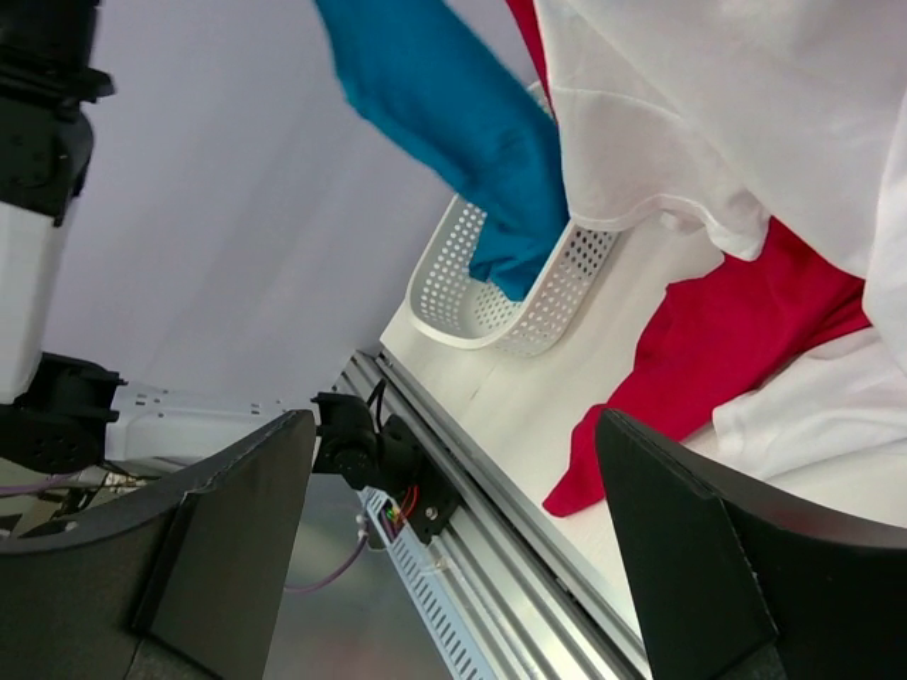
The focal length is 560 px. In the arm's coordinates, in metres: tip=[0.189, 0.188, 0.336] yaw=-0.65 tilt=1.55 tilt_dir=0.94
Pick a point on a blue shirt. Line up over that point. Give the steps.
Blue shirt: at (441, 99)
Where the gripper would land: (841, 615)
Gap right in the image ≈ -0.099 m
Gap up in the image ≈ 0.412 m
Image right, in the arm's axes = (cos(yaw), sin(yaw)) = (cos(-0.65), sin(-0.65)) = (0.796, -0.605)
Image up, in the arm's axes = (-sin(yaw), cos(yaw)) = (0.605, 0.796)
Move = gap right · image right + gap up · image up = -0.099 · (0.796, -0.605) + 0.412 · (0.605, 0.796) = (0.170, 0.388) m
Goal = tip + move = (0.189, 0.188) + (0.170, 0.388) = (0.359, 0.576) m
Length of the move = √(0.170² + 0.388²) = 0.424 m
Lined up already (within 0.02 m)? 0.424 ≥ 0.02, so no
